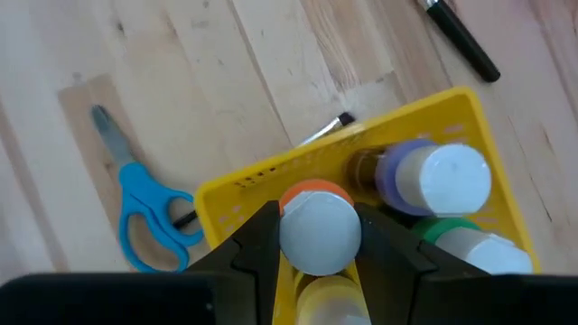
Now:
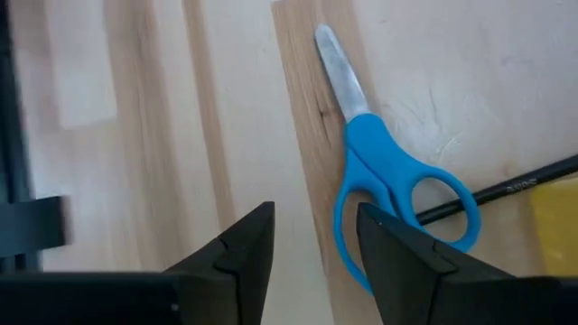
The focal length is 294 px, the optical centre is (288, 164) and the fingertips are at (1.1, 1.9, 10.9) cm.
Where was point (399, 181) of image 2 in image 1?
[157, 204]
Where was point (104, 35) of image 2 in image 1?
out of view
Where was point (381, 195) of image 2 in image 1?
[147, 215]
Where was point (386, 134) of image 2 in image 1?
[146, 174]
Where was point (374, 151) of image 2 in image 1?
[138, 187]
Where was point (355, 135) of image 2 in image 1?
[126, 178]
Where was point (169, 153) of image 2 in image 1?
out of view
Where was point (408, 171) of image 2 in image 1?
[162, 196]
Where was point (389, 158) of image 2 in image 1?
[149, 190]
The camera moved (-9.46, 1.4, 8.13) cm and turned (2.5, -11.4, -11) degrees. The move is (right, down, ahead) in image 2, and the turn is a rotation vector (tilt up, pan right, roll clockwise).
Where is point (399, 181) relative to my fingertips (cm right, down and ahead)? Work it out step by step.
Match in image 1: (157, 204)
Lens distortion: small
With the camera's turn undone = (157, 204) rotated by (-2.5, 11.4, 11) degrees = (215, 195)
Shift in x = 215 − 399 = -184 px
Pixels from centre = 215 − 288 = -73 px
Depth = (focal length × move right − pixels from centre × move ahead) ÷ shift = (294 × (-9.46) − (-73) × 8.13) ÷ (-184) = (-2781.24 − (-593.49)) ÷ (-184) = -2187.75 ÷ (-184) = 11.9 cm
Right of the camera = (x − centre x) × depth ÷ focal length = (399 − 288) × 11.9 ÷ 294 = 4.5 cm
Down from the camera = (y − centre y) × depth ÷ focal length = (181 − 164) × 11.9 ÷ 294 = 0.7 cm
Offset = (right, down, depth) − fingertips = (4.5, 0.7, 11.9) − (1.1, 1.9, 10.9) = (3.4, -1.2, 1.0) cm
Between the fingers? maybe
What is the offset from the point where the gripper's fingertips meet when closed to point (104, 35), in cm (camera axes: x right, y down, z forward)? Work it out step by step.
Match in image 1: out of view, so can't triangulate
Depth ≈ 15.1 cm
Right of the camera ≈ -9.6 cm
Down from the camera ≈ -6.7 cm
Offset = (right, down, depth) − fingertips = (-9.6, -6.7, 15.1) − (1.1, 1.9, 10.9) = (-10.7, -8.6, 4.2) cm
Between the fingers? no
